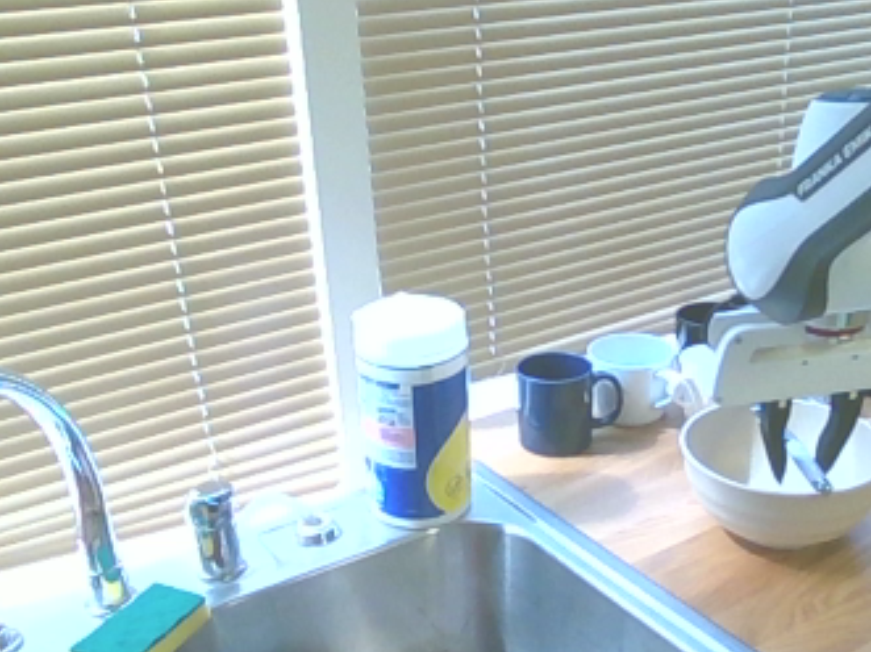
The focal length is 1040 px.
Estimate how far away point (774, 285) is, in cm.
67.6
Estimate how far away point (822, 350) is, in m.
0.853
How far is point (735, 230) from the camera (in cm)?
70.3
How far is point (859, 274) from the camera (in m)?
0.674
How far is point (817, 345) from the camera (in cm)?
84.9
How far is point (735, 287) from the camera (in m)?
0.713
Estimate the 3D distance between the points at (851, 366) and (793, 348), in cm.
5.6
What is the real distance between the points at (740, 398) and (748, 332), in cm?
6.2
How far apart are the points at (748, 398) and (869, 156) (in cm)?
31.6
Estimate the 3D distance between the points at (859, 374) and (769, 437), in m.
0.091
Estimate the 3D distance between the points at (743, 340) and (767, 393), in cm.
5.9
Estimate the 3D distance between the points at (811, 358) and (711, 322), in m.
0.091
